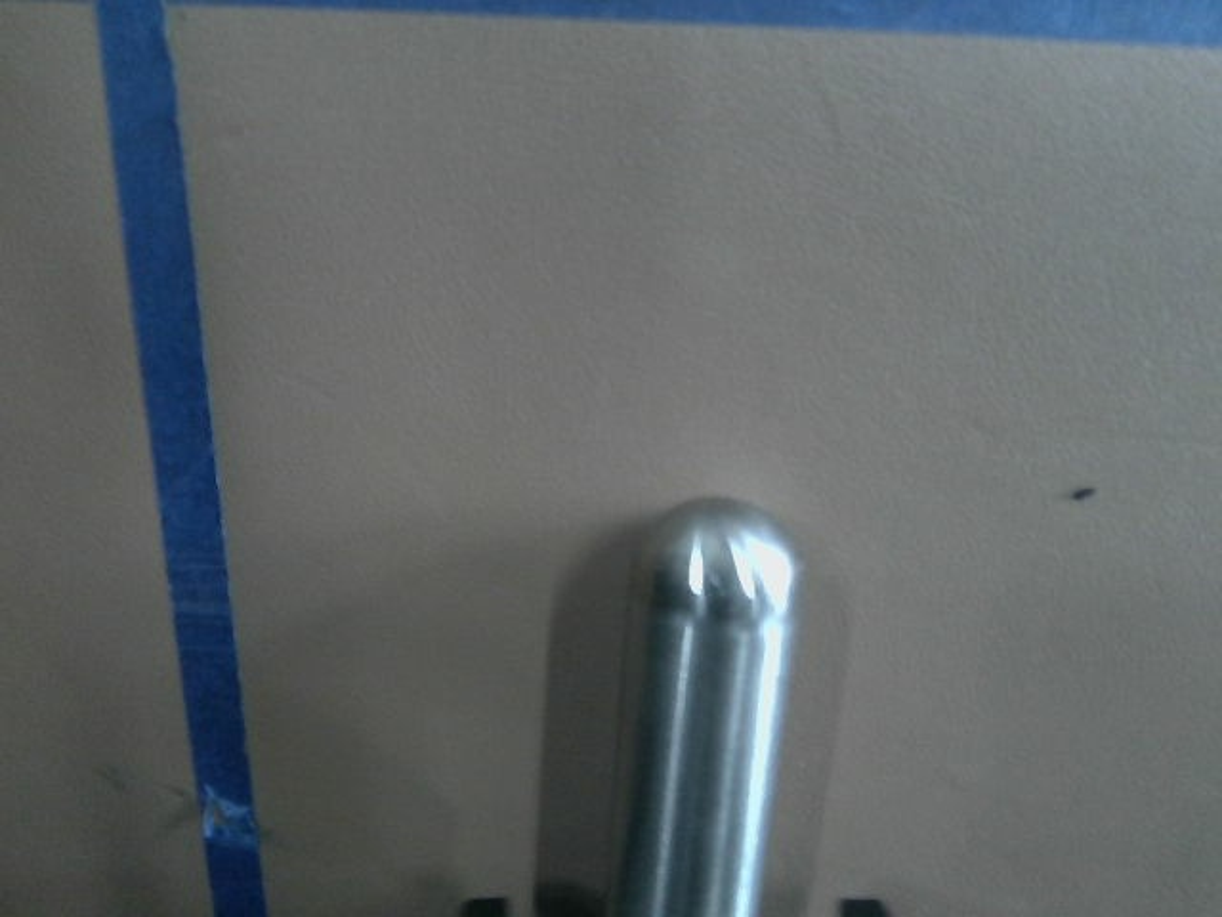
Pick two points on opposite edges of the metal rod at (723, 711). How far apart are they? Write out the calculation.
Actual size ≈ 2.2 cm
Edges: (640, 705), (781, 716)
Apparent size = √((781 - 640)² + (716 - 705)²) = 141 px
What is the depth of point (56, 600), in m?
0.14
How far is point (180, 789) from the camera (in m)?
0.16
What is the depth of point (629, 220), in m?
0.12
